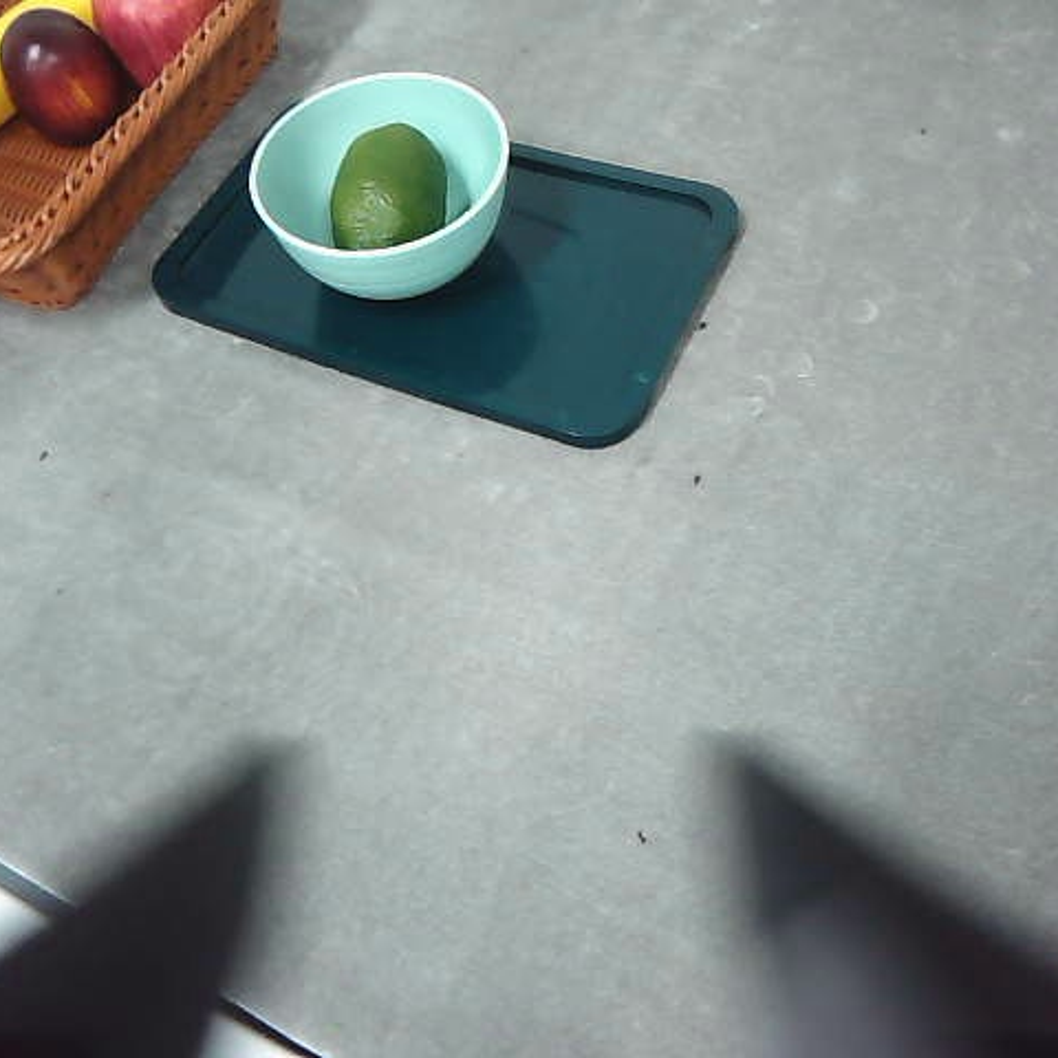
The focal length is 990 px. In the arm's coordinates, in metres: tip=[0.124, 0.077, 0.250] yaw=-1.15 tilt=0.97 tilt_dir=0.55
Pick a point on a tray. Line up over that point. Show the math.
Tray: at (591, 307)
Spot straight below the gripper: (630, 1026)
Gap right in the image ≈ 0.002 m
Gap up in the image ≈ 0.304 m
Image right, in the arm's axes = (cos(yaw), sin(yaw)) = (cos(-1.15), sin(-1.15)) = (0.408, -0.913)
Image up, in the arm's axes = (-sin(yaw), cos(yaw)) = (0.913, 0.408)
Move = gap right · image right + gap up · image up = 0.002 · (0.408, -0.913) + 0.304 · (0.913, 0.408) = (0.278, 0.122) m
New position = tip + move = (0.124, 0.077) + (0.278, 0.122) = (0.402, 0.199) m
Length of the move = √(0.278² + 0.122²) = 0.304 m
Lined up before moving (within 0.02 m)? 0.304 ≥ 0.02, so no
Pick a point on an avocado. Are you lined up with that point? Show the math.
Avocado: at (391, 186)
Spot straight below the gripper: (630, 1026)
Gap right in the image ≈ -0.082 m
Gap up in the image ≈ 0.335 m
Image right, in the arm's axes = (cos(yaw), sin(yaw)) = (cos(-1.15), sin(-1.15)) = (0.408, -0.913)
Image up, in the arm's axes = (-sin(yaw), cos(yaw)) = (0.913, 0.408)
Move = gap right · image right + gap up · image up = -0.082 · (0.408, -0.913) + 0.335 · (0.913, 0.408) = (0.272, 0.212) m
New position = tip + move = (0.124, 0.077) + (0.272, 0.212) = (0.396, 0.289) m
Length of the move = √(0.272² + 0.212²) = 0.345 m
Lined up (within 0.02 m)? 0.345 ≥ 0.02, so no
